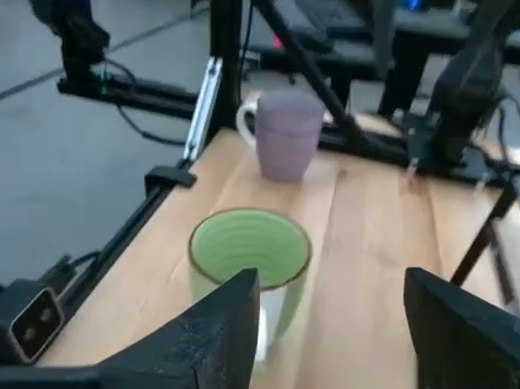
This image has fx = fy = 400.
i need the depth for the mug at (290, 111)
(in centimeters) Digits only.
49.4
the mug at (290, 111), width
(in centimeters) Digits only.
11.7
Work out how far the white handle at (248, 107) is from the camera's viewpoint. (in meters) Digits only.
0.517
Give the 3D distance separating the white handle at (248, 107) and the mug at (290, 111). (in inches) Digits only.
2.4
